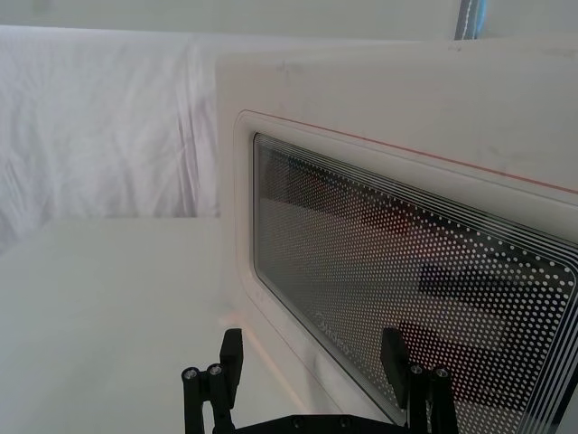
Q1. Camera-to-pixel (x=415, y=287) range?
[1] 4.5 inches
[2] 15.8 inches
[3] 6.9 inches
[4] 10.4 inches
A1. [3] 6.9 inches

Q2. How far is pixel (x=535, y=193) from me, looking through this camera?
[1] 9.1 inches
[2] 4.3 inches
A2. [2] 4.3 inches

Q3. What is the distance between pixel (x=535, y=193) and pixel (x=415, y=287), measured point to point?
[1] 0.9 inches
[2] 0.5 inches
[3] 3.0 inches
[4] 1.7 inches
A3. [3] 3.0 inches

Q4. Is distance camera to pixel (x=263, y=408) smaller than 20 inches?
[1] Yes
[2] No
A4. [1] Yes

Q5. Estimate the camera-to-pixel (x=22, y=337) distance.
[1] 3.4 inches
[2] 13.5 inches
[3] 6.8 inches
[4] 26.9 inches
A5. [2] 13.5 inches

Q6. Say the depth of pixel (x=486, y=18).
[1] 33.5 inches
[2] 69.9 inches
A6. [1] 33.5 inches

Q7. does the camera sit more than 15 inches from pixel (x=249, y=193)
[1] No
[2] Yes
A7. [1] No

